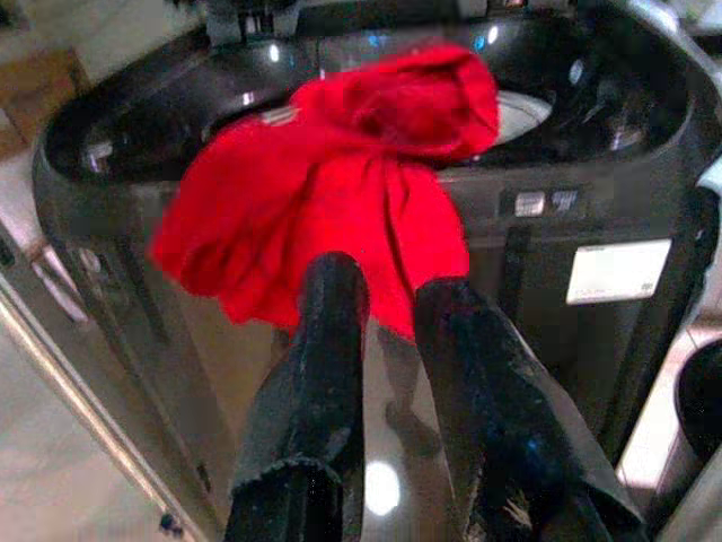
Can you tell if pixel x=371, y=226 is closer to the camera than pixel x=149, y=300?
yes

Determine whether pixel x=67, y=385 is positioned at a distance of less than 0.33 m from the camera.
no

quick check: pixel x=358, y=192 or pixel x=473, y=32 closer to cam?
That would be pixel x=358, y=192.

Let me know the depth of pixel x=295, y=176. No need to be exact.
0.31 m or so.

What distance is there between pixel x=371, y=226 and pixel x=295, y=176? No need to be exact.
About 0.06 m.

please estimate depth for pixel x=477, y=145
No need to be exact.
It's about 0.34 m away.

